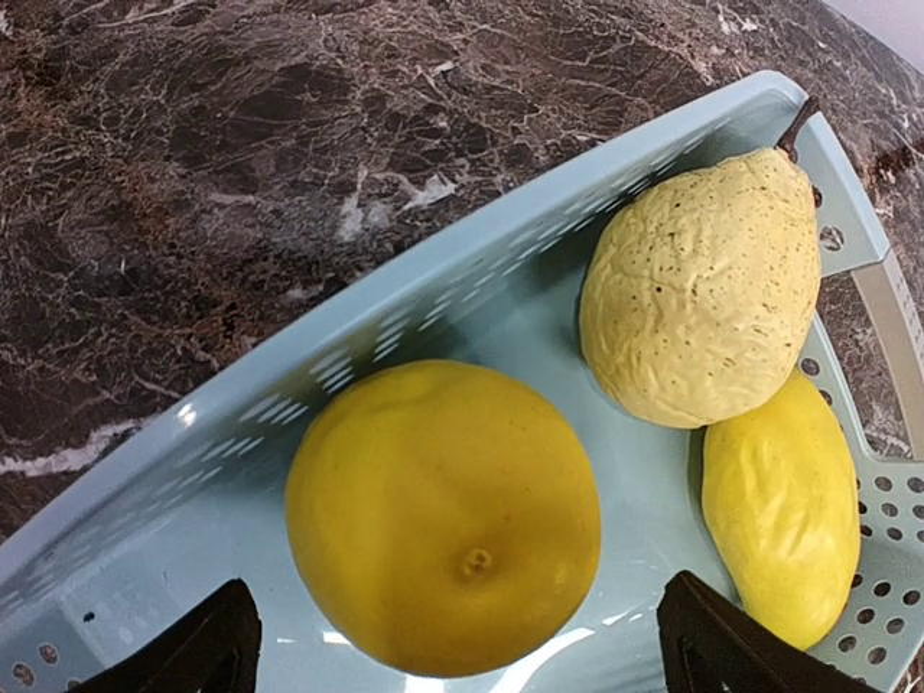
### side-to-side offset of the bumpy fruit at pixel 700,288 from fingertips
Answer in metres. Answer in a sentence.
I need to move sideways to line up with the bumpy fruit at pixel 700,288, and the move is 0.057 metres right.

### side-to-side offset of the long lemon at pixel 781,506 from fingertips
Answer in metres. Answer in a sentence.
I need to move sideways to line up with the long lemon at pixel 781,506, and the move is 0.103 metres right.

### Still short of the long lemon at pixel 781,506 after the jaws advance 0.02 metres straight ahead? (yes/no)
yes

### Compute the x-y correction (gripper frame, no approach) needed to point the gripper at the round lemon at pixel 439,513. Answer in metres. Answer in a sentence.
The sideways and vertical offset from the gripper's axis to the round lemon at pixel 439,513 is 0.004 metres left and 0.023 metres up.

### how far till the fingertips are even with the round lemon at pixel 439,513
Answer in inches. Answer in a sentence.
Along where the gripper points, the separation between its tips and the round lemon at pixel 439,513 is 0.2 inches.

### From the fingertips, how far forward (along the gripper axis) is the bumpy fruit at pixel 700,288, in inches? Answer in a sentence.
To be level with the bumpy fruit at pixel 700,288, the gripper must still advance 1.6 inches.

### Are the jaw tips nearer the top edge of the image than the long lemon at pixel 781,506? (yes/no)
No.

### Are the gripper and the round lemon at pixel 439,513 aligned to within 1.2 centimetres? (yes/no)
no

